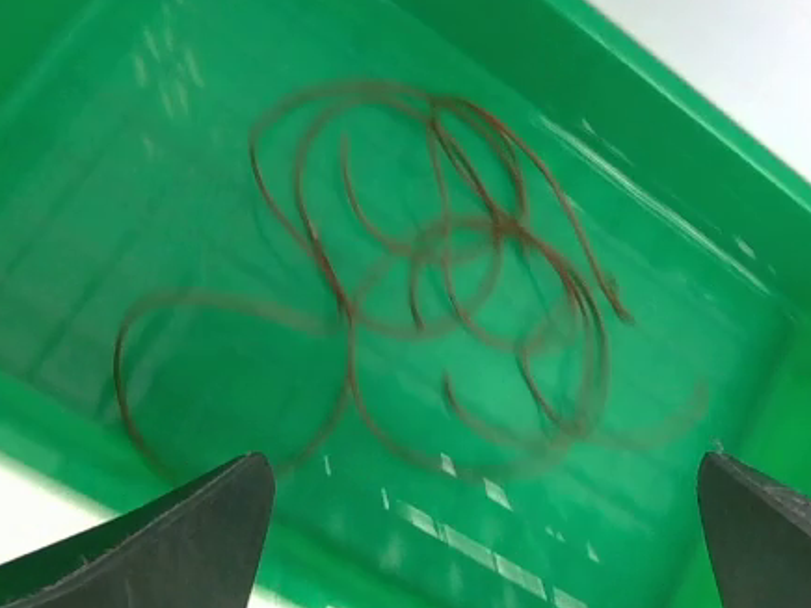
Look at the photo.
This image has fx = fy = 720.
<question>The green tray @ [82, 73] closer than 0.5 m to the fingertips? Format: JSON</question>
<answer>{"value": true}</answer>
